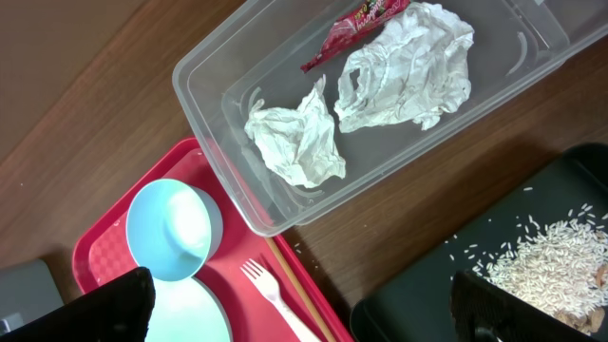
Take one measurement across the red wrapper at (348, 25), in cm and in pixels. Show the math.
Actual size ≈ 3.0 cm
Opposite edges: (342, 16), (358, 39)
Size in the image = √((358 - 342)² + (39 - 16)²) = 28 px
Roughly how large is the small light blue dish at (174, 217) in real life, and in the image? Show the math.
Actual size ≈ 11.9 cm
Opposite edges: (137, 264), (205, 191)
Size in the image = √((205 - 137)² + (264 - 191)²) = 100 px
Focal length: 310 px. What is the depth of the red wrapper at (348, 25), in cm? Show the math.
Distance from the camera = focal length · actual size / size in the image = 310 · 3.0 / 28 = 33.2 cm
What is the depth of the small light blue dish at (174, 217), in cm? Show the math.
Distance from the camera = focal length · actual size / size in the image = 310 · 11.9 / 100 = 36.9 cm
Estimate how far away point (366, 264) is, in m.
0.33
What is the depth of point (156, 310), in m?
0.41
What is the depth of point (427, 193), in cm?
31.4
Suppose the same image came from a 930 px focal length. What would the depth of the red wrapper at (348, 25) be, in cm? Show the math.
Distance from the camera = focal length · actual size / size in the image = 930 · 3.0 / 28 = 99.6 cm
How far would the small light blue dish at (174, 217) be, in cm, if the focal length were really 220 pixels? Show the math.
Distance from the camera = focal length · actual size / size in the image = 220 · 11.9 / 100 = 26.2 cm
